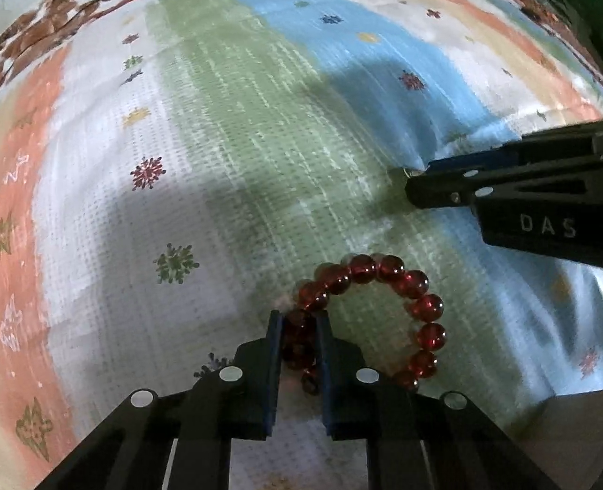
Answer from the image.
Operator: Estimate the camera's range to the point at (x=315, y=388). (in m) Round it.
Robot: 0.11 metres
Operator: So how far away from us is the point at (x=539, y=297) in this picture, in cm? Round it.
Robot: 12 centimetres
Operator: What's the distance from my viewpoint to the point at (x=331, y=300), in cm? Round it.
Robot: 12 centimetres
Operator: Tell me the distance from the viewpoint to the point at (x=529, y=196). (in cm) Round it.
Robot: 6 centimetres
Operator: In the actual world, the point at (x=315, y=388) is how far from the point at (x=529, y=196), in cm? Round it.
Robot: 10 centimetres
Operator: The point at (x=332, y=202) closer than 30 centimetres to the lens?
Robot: yep
